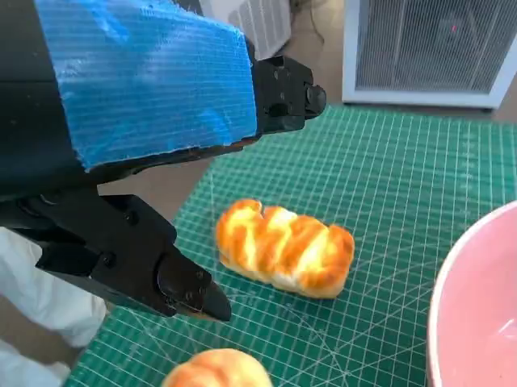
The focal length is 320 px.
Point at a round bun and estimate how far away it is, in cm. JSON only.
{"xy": [219, 372], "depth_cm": 18.7}
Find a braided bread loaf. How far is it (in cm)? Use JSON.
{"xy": [284, 247], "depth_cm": 23.3}
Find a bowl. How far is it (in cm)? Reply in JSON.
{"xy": [481, 299], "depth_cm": 18.1}
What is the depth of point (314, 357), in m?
0.220
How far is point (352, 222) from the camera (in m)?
0.283
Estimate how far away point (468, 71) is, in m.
1.218
